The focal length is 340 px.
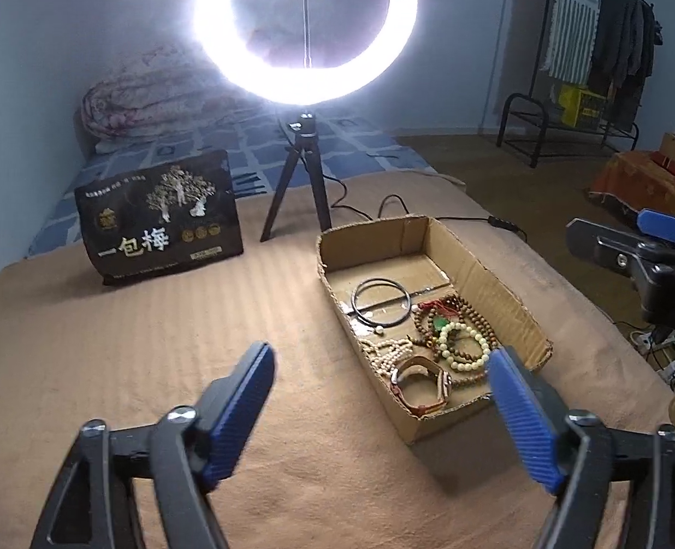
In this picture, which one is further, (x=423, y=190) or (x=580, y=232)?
(x=423, y=190)

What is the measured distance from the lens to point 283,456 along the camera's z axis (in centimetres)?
26.9

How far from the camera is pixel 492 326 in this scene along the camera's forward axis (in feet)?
1.19

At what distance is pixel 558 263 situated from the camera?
997 mm

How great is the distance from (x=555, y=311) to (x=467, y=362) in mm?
177

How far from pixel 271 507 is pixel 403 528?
0.11 meters

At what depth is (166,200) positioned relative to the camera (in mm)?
406

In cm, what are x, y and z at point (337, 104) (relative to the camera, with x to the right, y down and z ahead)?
(-1.5, -67.1, 121.8)

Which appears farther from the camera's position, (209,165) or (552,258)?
(552,258)

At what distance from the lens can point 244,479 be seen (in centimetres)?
25.0

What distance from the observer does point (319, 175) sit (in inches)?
17.37

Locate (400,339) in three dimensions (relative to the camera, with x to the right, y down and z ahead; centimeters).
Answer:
(6.8, 7.2, 36.4)

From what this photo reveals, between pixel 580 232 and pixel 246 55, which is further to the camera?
pixel 246 55

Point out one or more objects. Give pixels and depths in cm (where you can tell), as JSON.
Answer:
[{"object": "black pouch", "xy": [159, 226], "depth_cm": 41.5}, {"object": "shallow brown cardboard box", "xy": [492, 291], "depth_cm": 36.0}, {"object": "glowing ring light", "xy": [305, 7]}]

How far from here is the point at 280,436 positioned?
0.932 ft

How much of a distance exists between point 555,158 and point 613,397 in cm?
206.4

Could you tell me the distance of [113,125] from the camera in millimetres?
847

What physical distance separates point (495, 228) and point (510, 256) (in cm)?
8.8
